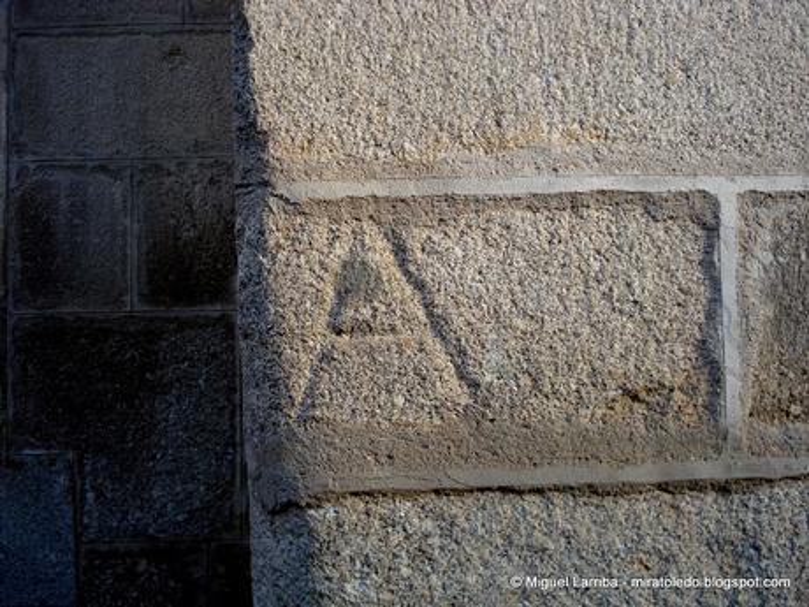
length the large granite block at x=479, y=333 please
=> 64 cm
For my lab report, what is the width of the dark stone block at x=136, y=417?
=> 49 cm
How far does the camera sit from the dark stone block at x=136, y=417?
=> 226 cm
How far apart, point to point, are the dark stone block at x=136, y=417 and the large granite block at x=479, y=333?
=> 77 cm
